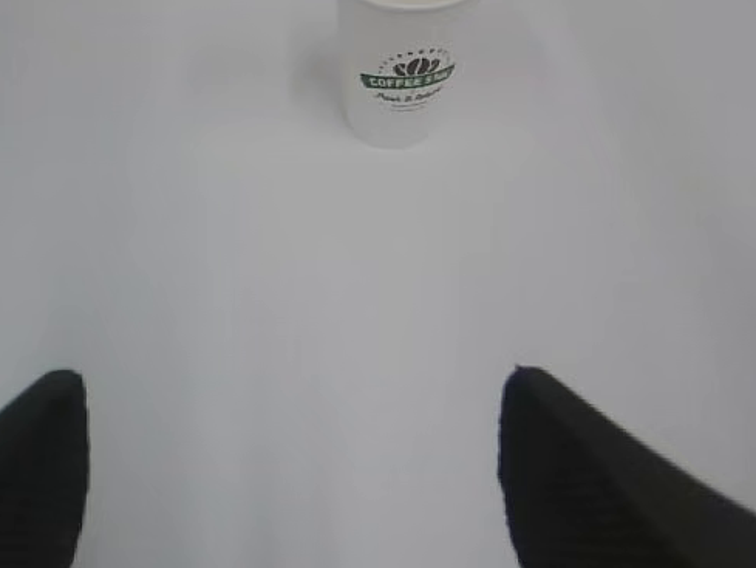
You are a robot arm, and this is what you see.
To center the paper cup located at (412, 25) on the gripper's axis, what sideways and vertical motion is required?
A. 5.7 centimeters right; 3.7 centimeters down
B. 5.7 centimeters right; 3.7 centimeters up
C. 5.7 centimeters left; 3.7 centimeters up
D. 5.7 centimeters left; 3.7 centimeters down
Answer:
B
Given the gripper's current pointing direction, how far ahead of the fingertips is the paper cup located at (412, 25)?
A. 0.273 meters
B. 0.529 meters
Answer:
A
